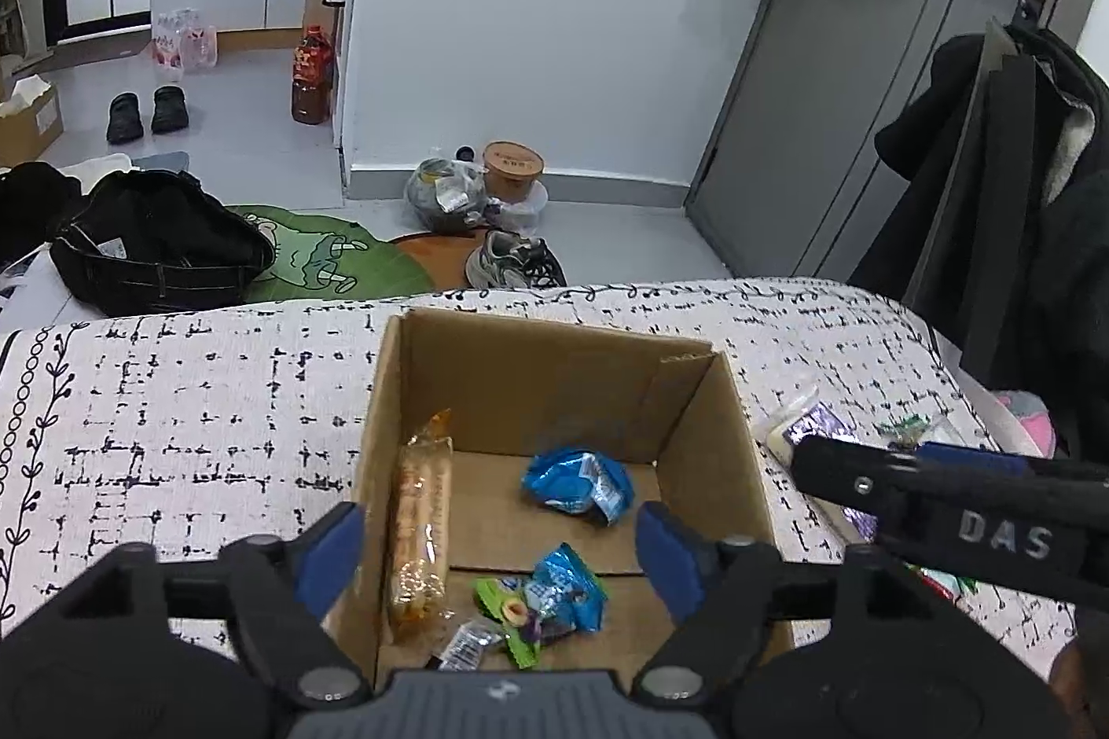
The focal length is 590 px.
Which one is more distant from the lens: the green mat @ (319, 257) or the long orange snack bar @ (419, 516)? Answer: green mat
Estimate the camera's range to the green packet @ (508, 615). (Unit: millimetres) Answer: 242
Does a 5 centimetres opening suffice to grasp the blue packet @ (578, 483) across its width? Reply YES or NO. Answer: YES
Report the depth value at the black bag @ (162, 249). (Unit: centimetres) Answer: 80.4
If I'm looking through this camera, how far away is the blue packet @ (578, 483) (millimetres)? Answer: 280
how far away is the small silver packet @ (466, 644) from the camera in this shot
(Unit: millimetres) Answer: 224
